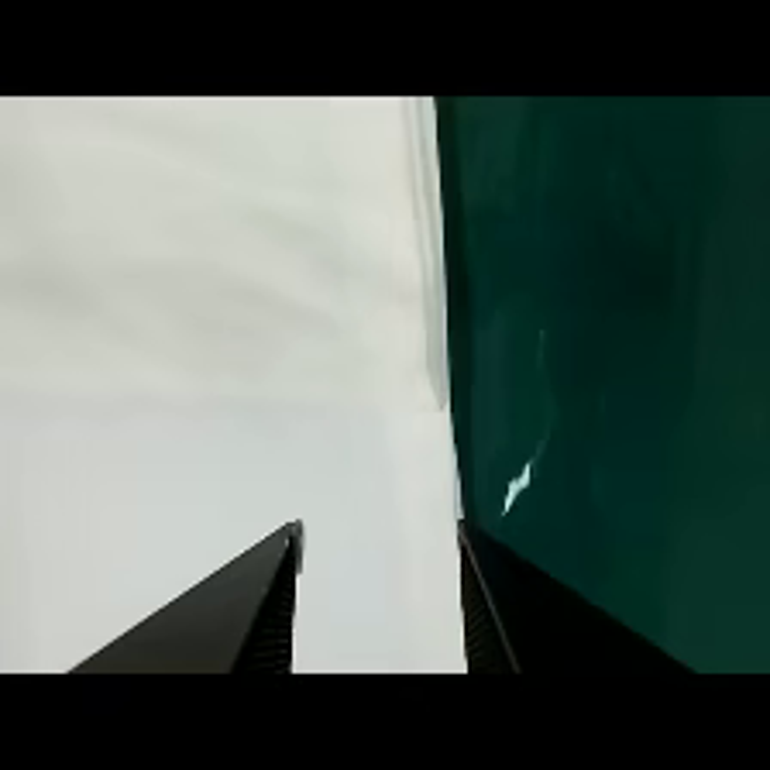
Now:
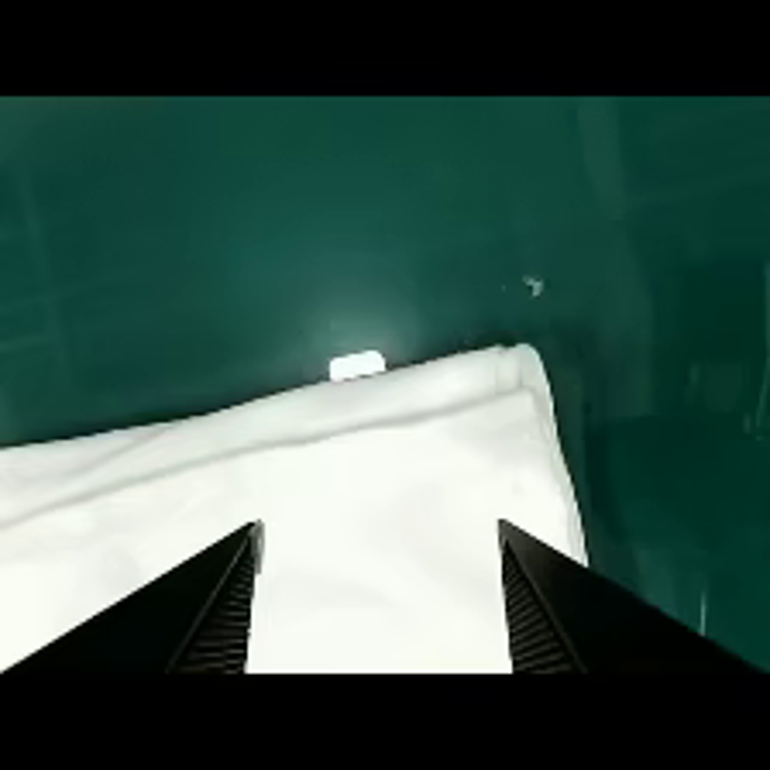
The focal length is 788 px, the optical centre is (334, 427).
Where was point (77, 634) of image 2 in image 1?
on the gripper
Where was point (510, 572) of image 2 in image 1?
on the gripper
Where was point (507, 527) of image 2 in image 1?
on the gripper
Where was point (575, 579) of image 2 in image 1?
on the gripper
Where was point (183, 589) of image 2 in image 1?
on the gripper
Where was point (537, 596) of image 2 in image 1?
on the gripper
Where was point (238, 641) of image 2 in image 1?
on the gripper
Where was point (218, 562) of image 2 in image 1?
on the gripper
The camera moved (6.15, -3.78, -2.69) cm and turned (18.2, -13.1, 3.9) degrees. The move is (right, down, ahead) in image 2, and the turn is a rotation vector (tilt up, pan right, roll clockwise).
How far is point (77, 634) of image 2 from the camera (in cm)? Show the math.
Same point in image 1: it moves with the camera, so can't triangulate
Depth ≈ 11.5 cm
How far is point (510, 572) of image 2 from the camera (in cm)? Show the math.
Same point in image 1: it moves with the camera, so can't triangulate
Depth ≈ 15.1 cm
